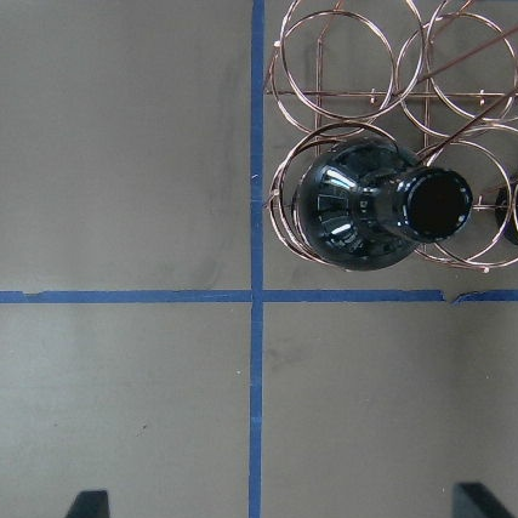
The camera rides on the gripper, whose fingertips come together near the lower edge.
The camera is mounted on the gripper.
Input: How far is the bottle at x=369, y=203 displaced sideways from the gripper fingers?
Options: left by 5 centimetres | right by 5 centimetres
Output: right by 5 centimetres
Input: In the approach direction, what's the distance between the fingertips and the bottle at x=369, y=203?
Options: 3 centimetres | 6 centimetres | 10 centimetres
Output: 10 centimetres
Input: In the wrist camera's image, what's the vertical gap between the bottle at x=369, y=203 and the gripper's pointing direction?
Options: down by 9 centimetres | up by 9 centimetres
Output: up by 9 centimetres
